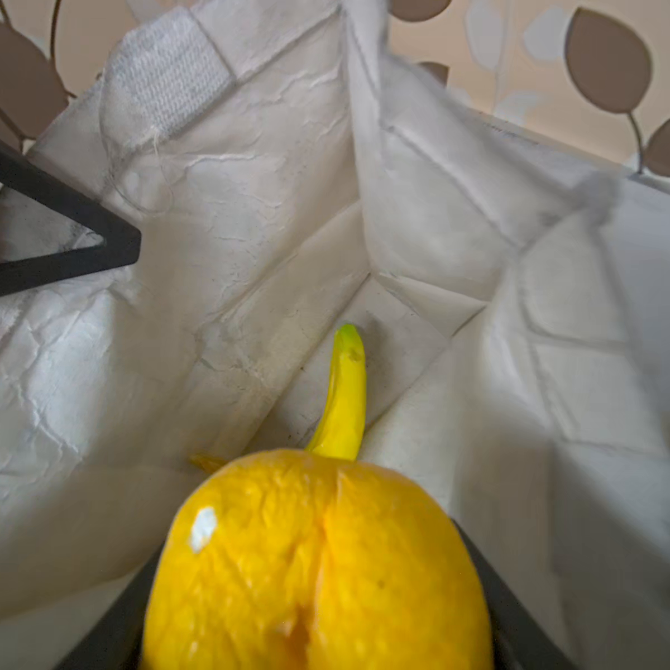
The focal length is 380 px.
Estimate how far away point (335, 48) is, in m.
0.16
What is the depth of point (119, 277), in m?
0.18
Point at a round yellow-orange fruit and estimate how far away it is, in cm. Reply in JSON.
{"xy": [316, 568], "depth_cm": 6.2}
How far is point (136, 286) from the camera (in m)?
0.19
